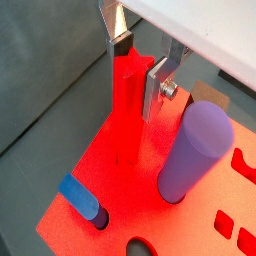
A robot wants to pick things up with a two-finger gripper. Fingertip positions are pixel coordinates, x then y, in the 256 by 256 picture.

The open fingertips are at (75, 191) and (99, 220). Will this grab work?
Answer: No

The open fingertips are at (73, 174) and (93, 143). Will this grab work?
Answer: No

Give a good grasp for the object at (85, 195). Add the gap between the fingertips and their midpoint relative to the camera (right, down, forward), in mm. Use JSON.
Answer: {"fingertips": [[74, 229], [98, 183]], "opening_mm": 39, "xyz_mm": [-38, 58, 158]}

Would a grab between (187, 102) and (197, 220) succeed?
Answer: Yes

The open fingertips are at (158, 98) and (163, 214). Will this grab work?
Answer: No

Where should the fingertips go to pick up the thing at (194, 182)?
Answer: [[164, 124], [222, 184]]

